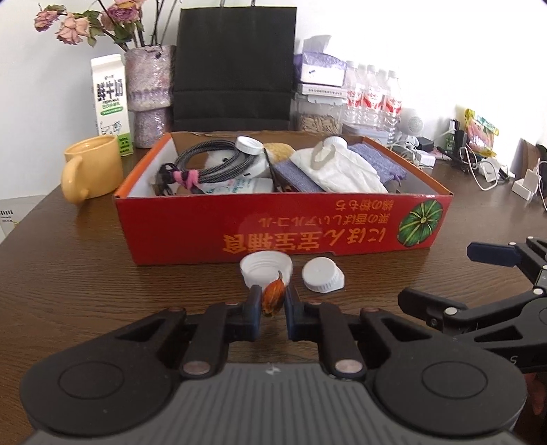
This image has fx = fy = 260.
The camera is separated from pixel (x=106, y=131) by 44.4 cm.
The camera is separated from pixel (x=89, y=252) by 22.8 cm.
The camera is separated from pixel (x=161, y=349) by 6.5 cm.
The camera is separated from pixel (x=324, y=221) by 22.0 cm.
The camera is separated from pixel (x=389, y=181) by 28.5 cm.
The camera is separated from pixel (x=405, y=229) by 24.3 cm.
